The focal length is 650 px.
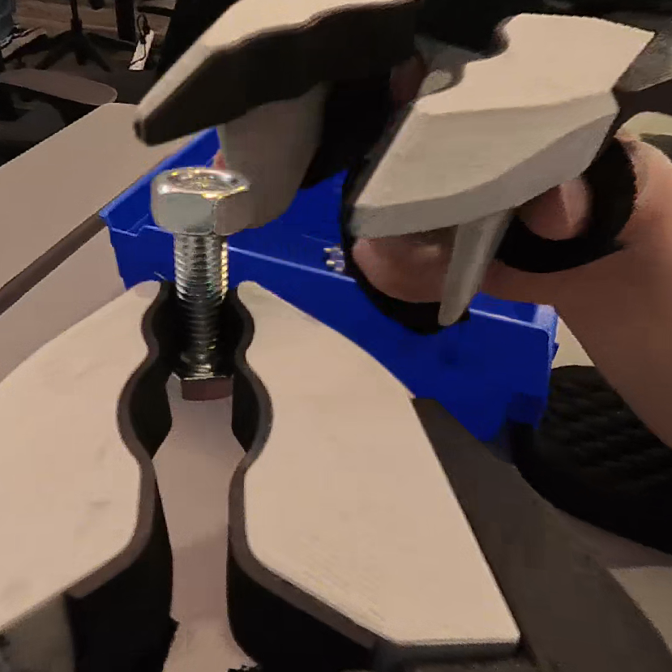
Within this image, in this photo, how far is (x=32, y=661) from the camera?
6.0 centimetres

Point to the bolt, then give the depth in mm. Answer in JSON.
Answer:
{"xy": [199, 288], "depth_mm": 117}

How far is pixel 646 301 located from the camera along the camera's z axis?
0.301 metres

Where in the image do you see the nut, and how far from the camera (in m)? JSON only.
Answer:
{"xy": [197, 198], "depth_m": 0.105}

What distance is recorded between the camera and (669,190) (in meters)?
0.261

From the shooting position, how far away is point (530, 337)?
0.368m

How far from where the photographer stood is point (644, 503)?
1.300 ft

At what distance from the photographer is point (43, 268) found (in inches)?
20.93

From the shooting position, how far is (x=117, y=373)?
0.095 metres
